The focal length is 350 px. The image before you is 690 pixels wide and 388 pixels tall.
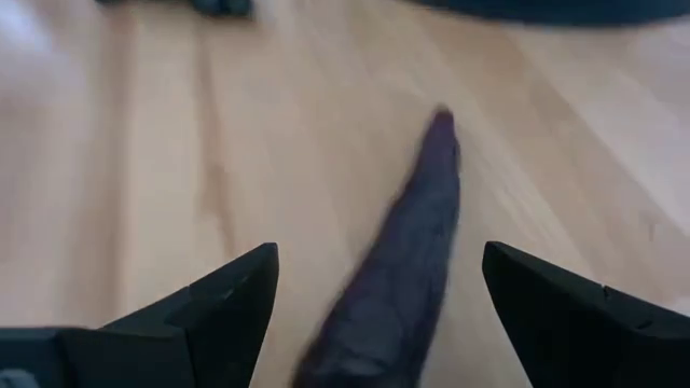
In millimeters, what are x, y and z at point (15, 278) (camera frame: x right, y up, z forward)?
(-139, -35, 145)

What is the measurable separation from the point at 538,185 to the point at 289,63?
0.16 m

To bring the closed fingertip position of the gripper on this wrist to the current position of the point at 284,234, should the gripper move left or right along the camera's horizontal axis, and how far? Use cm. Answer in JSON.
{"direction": "left", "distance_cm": 3.8}

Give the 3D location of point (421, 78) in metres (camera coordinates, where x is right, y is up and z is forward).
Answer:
(0.044, 0.069, 0.204)

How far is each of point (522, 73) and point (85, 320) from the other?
0.25 metres

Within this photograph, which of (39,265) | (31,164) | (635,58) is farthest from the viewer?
(635,58)

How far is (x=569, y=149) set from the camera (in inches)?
6.88

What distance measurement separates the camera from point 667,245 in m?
0.15

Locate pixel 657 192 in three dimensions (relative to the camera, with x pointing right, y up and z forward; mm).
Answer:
(145, 1, 161)

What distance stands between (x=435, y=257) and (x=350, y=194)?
0.166ft

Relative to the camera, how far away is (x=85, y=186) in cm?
16.8

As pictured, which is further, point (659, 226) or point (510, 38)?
point (510, 38)

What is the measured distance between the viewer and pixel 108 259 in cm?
14.9

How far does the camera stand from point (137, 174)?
17.2 centimetres

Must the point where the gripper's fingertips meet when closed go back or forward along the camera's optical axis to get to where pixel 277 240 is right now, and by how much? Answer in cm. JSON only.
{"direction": "forward", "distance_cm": 4.3}

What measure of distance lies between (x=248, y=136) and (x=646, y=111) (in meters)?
0.21

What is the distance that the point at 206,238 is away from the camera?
0.502 ft

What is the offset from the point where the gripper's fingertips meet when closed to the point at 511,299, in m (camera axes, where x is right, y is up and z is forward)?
(0.032, -0.008, -0.019)

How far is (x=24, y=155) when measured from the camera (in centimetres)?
18.0

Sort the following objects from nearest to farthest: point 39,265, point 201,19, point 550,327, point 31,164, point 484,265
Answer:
point 550,327 < point 484,265 < point 39,265 < point 31,164 < point 201,19

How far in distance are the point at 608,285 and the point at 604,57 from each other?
150mm

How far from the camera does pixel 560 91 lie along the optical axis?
19.6 cm

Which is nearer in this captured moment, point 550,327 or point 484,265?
point 550,327

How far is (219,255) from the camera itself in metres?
0.15

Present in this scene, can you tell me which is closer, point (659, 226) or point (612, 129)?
point (659, 226)

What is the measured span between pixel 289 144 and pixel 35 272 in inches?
4.85

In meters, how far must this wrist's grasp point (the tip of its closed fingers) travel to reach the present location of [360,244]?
0.04
